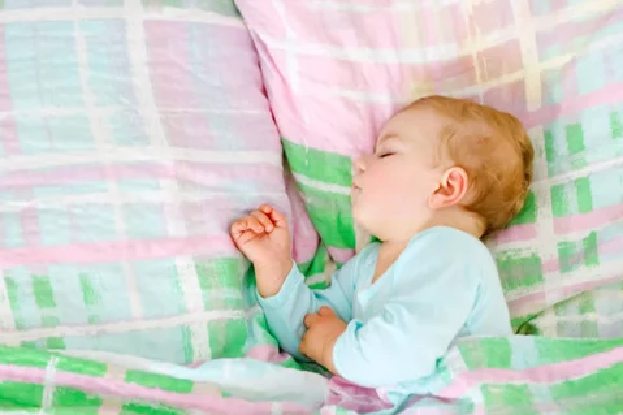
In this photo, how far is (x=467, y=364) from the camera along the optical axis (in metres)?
1.12

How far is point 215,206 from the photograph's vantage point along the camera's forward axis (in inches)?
50.1

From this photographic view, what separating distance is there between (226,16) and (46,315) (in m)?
0.52

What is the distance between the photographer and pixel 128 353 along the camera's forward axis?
119cm

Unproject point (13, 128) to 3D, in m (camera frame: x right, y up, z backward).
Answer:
(-0.39, 0.10, -1.21)

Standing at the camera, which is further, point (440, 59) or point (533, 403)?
point (440, 59)

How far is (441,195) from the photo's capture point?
1285 mm

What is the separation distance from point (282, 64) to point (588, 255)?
0.52 m

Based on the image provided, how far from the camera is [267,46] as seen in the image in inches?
54.7

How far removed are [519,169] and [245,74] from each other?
417mm

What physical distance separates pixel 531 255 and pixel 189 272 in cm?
49

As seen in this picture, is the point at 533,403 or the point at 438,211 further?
the point at 438,211

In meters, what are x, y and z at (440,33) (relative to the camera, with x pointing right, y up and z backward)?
(0.19, 0.26, -1.39)

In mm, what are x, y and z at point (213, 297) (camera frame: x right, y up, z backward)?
(-130, -120, -1238)

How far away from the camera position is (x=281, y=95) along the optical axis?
1.38 m

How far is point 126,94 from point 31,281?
0.29m

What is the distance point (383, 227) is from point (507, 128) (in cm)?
22

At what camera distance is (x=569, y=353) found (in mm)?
1145

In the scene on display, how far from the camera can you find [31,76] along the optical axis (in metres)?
1.25

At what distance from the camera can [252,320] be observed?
1302 mm
